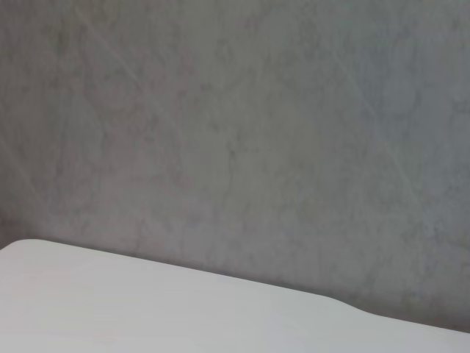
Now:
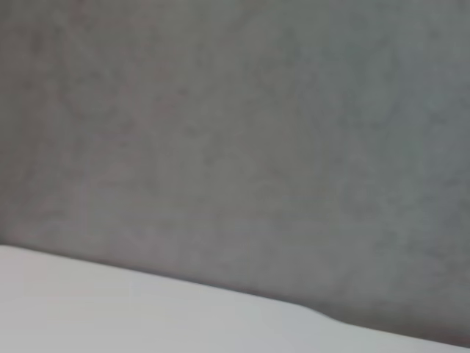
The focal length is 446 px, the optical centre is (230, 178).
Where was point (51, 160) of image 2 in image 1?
[77, 158]
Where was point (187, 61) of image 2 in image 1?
[209, 55]
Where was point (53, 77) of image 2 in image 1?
[77, 75]
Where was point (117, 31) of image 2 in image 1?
[139, 28]
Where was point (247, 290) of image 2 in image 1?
[273, 282]
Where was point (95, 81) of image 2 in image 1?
[118, 78]
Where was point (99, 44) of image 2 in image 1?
[121, 41]
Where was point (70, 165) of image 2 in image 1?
[95, 161]
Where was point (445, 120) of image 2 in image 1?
out of view
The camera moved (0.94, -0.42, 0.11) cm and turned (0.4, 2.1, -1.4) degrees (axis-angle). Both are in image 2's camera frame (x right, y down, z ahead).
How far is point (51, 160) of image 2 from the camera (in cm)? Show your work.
In image 1: (77, 158)
Lens distortion: small
Without the rotation = (77, 158) rotated by (-0.4, -2.1, 1.4) degrees = (59, 157)
Parallax in x = 59 - 51 = 8 px, too small to triangulate
Estimated depth ≈ 56.1 cm
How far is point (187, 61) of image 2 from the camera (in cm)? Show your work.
In image 1: (209, 55)
Lens distortion: small
Without the rotation = (209, 55) rotated by (-0.4, -2.1, 1.4) degrees = (196, 57)
Parallax in x = 196 - 187 = 9 px, too small to triangulate
Estimated depth ≈ 50.6 cm
